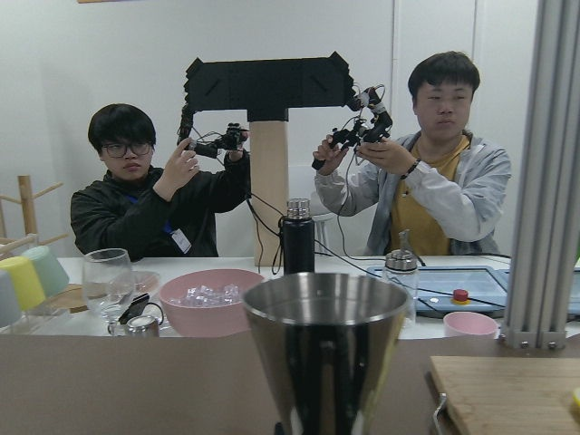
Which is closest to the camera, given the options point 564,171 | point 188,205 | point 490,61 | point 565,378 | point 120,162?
point 565,378

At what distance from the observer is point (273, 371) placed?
0.160m

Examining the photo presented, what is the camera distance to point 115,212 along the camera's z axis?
1.322 meters

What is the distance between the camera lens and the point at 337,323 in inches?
5.70

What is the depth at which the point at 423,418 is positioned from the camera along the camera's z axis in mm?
402

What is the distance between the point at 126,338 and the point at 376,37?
84.71 inches

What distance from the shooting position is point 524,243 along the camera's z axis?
48.5 cm

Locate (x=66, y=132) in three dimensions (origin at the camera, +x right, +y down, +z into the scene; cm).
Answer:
(-130.7, -50.9, 245.8)

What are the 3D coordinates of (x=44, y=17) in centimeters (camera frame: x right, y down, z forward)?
(-136.6, -112.5, 232.9)

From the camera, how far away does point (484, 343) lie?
523mm

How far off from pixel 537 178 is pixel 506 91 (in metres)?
2.135

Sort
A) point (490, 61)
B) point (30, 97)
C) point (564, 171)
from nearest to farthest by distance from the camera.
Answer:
point (564, 171)
point (490, 61)
point (30, 97)

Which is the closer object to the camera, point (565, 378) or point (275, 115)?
point (565, 378)

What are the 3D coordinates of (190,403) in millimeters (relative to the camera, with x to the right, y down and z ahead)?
(-103, 189, 433)

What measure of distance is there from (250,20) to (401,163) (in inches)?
62.73

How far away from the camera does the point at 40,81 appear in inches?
94.75

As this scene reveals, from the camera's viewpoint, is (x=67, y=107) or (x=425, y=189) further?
(x=67, y=107)

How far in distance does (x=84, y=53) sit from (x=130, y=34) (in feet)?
0.936

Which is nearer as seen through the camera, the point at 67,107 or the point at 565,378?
the point at 565,378

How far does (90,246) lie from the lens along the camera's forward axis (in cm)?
121.9

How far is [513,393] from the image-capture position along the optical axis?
40.6cm

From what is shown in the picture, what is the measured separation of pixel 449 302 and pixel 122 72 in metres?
2.228

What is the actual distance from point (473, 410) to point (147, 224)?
3.286 feet
